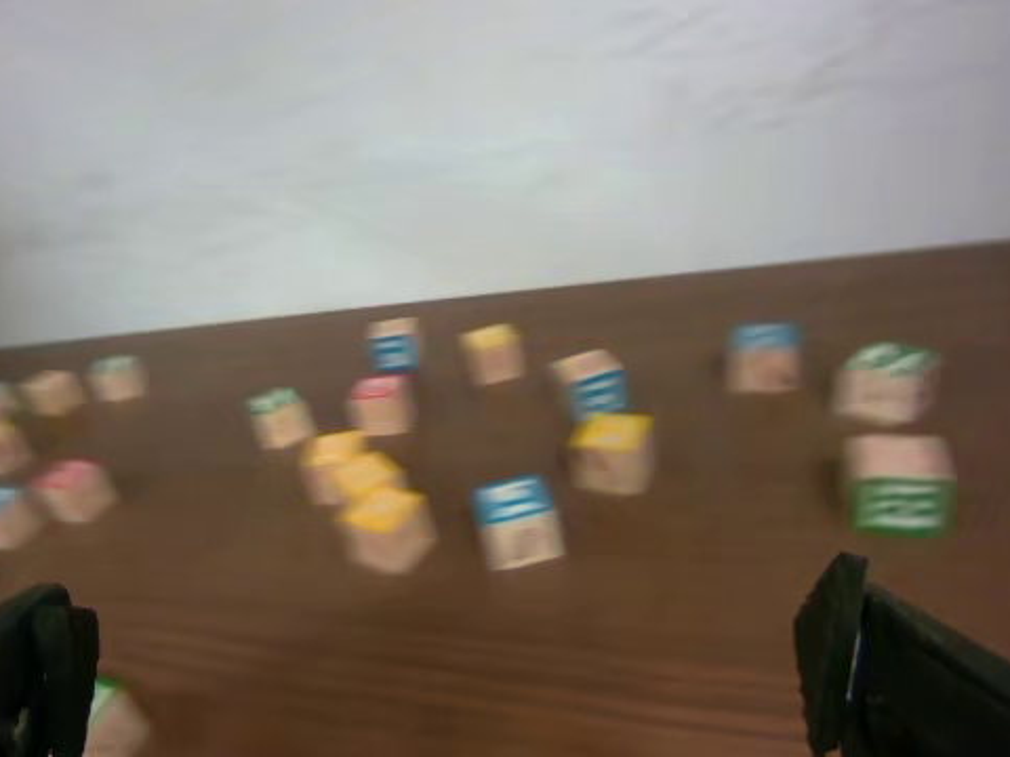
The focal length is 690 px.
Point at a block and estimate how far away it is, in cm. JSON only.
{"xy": [514, 505], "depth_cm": 32.8}
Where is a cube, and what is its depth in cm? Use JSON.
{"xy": [613, 451], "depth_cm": 35.1}
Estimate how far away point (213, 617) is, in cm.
35.4
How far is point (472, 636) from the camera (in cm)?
30.5
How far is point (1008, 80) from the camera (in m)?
0.463
